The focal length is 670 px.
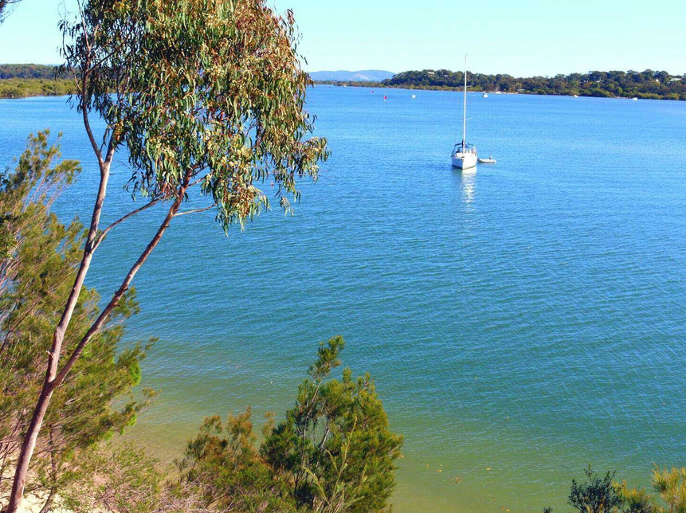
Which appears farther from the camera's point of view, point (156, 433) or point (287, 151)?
point (156, 433)

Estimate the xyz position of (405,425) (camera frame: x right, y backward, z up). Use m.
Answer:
(1.95, -20.72, -5.29)

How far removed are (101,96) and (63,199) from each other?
39544 mm

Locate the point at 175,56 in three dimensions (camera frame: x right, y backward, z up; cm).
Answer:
(-227, -917, 273)

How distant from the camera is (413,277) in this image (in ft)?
109

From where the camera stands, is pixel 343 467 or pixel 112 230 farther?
pixel 112 230

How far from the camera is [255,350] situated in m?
25.3

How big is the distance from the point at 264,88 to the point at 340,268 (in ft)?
81.6

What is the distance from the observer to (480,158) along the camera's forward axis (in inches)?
2992

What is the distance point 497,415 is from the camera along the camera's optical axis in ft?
69.8

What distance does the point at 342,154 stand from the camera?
248ft

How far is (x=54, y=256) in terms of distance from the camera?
13.1 meters

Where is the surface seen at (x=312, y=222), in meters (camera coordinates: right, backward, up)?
(-1.97, -43.84, 2.22)

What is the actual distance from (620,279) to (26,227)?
28.6 meters

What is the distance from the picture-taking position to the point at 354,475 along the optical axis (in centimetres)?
1159

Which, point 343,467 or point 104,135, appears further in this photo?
point 343,467

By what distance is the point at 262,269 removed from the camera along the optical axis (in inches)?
1337

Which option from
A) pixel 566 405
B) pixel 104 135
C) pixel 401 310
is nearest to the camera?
pixel 104 135

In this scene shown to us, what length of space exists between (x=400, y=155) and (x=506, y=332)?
173 feet

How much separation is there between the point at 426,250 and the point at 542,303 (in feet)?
32.1

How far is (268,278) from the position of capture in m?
32.6

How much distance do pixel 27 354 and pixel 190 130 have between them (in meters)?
5.91

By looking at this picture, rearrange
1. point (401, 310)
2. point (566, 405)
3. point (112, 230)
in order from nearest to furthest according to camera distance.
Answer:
point (566, 405) → point (401, 310) → point (112, 230)
